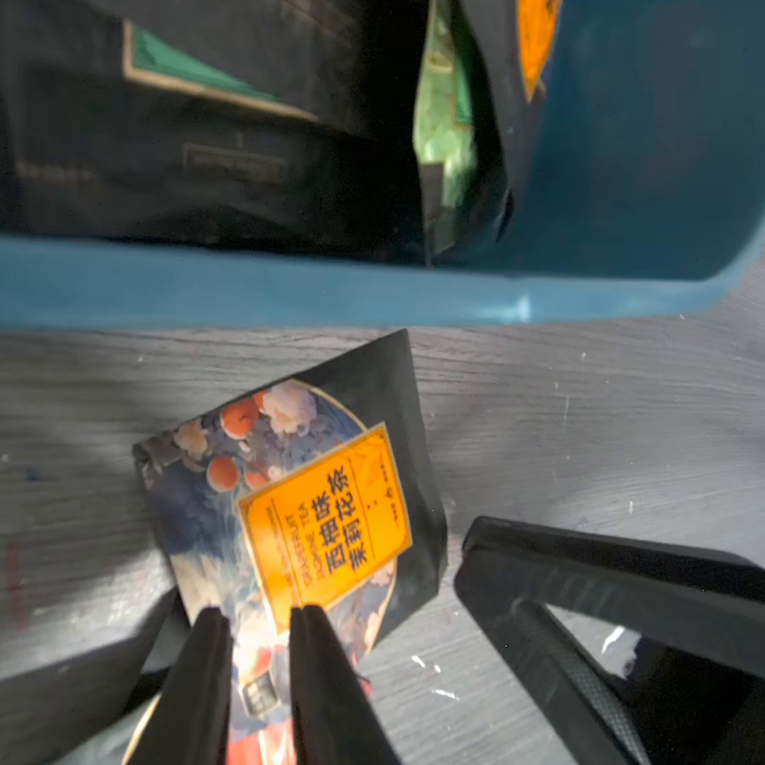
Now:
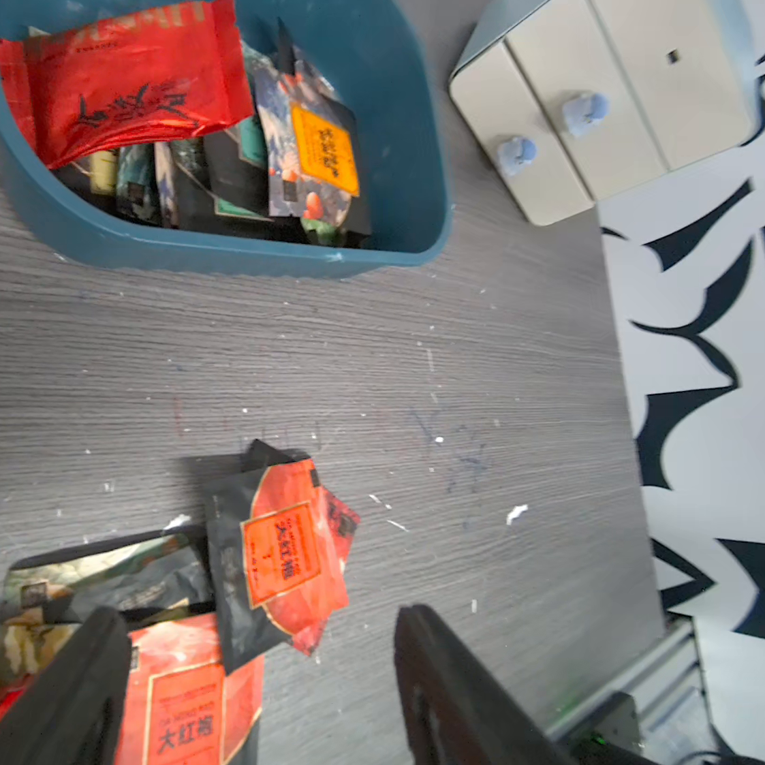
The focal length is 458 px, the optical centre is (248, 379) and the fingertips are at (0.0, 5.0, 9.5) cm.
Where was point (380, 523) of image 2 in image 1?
[420, 697]
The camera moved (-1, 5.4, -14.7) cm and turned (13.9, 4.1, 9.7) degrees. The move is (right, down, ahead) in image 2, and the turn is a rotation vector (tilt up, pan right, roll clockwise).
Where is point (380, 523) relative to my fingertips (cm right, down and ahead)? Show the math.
In image 1: (420, 697)
Lens distortion: small
With the camera's turn undone = (420, 697) rotated by (-13.9, -4.1, -9.7) degrees = (488, 842)
Shift in y = 842 − 523 = 319 px
Pixels from centre = 842 − 379 = 463 px
Depth = (focal length × move down − pixels from centre × move ahead) ÷ shift = (458 × 5.4 − 463 × (-14.7)) ÷ 319 = (2473.2 − (-6806.1)) ÷ 319 = 9279.3 ÷ 319 = 29.1 cm
Right of the camera ≈ 8.4 cm
Down from the camera ≈ 8.6 cm
Offset = (right, down, depth) − fingertips = (8.4, 8.6, 29.1) − (0.0, 5.0, 9.5) = (8.4, 3.6, 19.6) cm
Between the fingers? no
